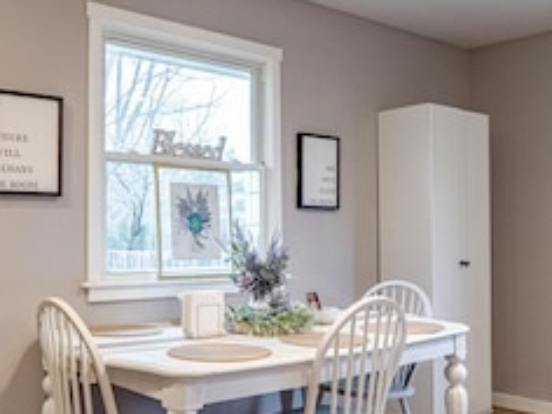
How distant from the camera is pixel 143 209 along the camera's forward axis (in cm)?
317

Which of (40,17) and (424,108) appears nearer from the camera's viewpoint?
(40,17)

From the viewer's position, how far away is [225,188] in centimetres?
349

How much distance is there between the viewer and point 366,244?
4.13 m

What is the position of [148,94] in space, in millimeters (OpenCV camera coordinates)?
(-579, -502, 3246)

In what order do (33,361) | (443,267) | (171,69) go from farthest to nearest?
(443,267), (171,69), (33,361)

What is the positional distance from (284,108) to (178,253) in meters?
0.99

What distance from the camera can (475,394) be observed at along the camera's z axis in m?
4.11

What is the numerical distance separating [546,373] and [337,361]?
8.35 ft

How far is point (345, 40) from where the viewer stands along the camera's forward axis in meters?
4.07

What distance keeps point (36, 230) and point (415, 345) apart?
1553 millimetres

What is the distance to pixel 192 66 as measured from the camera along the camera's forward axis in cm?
342

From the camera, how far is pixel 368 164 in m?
4.15

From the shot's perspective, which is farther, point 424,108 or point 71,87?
point 424,108

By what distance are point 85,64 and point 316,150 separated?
1380 mm

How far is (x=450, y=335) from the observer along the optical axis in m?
2.91

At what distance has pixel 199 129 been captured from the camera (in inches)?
135

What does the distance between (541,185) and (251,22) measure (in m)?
2.15

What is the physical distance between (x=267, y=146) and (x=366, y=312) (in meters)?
1.46

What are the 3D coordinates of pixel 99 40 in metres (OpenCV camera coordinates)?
(-0.74, -0.69, 3.00)

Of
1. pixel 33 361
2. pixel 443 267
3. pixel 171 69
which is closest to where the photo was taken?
pixel 33 361

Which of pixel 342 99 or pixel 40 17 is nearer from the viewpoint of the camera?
pixel 40 17

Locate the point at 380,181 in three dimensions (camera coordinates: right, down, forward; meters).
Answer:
(0.61, -0.14, 4.19)
